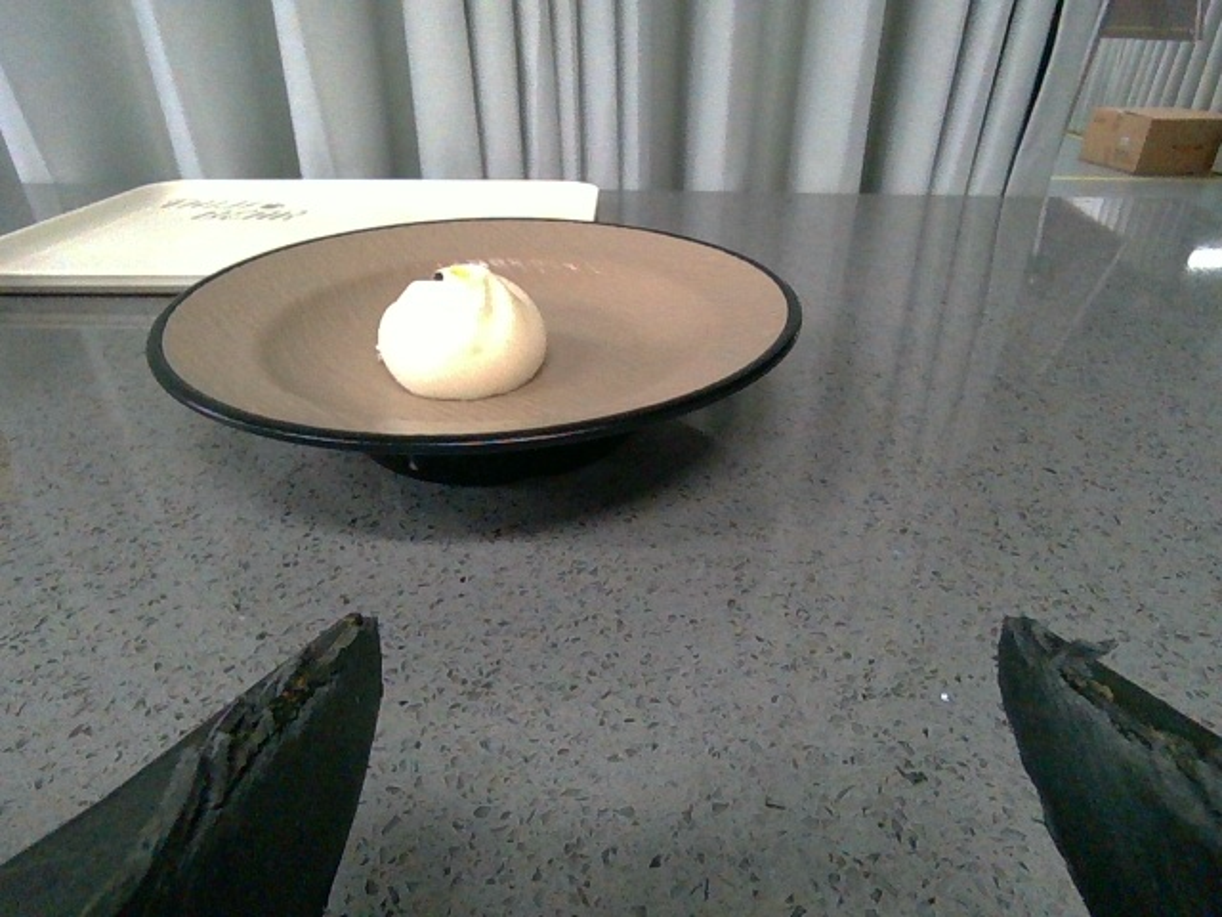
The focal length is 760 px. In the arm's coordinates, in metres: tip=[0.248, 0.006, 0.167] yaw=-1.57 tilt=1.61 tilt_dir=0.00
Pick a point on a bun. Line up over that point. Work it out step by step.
Bun: pixel (461, 333)
Spot straight below the gripper: below the picture
Offset right in the picture: about -0.057 m
Offset up in the picture: about 0.158 m
Picture right, in the arm's axes = (cos(yaw), sin(yaw)) = (cos(-1.57), sin(-1.57)) = (0.001, -1.000)
Picture up, in the arm's axes = (-sin(yaw), cos(yaw)) = (1.000, 0.001)
Move = offset right * picture right + offset up * picture up = -0.057 * (0.001, -1.000) + 0.158 * (1.000, 0.001) = (0.158, 0.057) m
Target = tip + move = (0.248, 0.006) + (0.158, 0.057) = (0.406, 0.063) m
Distance to move = sqrt(0.158^2 + 0.057^2) = 0.168 m
Lined up before moving (within 0.02 m)? 0.168 >= 0.02, so no
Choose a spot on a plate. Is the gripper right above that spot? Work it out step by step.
Plate: pixel (648, 304)
Spot straight below the gripper: below the picture
Offset right in the picture: about 0.006 m
Offset up in the picture: about 0.240 m
Picture right, in the arm's axes = (cos(yaw), sin(yaw)) = (cos(-1.57), sin(-1.57)) = (0.001, -1.000)
Picture up, in the arm's axes = (-sin(yaw), cos(yaw)) = (1.000, 0.001)
Move = offset right * picture right + offset up * picture up = 0.006 * (0.001, -1.000) + 0.240 * (1.000, 0.001) = (0.240, -0.006) m
Target = tip + move = (0.248, 0.006) + (0.240, -0.006) = (0.488, 0.000) m
Distance to move = sqrt(0.240^2 + (-0.006)^2) = 0.240 m
Lined up (within 0.02 m)? 0.240 >= 0.02, so no
